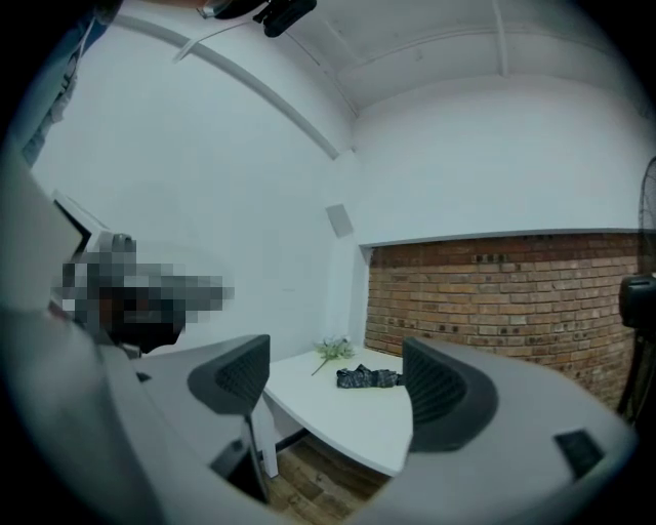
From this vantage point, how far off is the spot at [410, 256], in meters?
0.987 m
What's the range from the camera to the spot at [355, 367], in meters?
0.595 m
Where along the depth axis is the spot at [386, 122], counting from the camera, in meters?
1.100 m
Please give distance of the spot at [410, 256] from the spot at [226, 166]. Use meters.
1.150 m
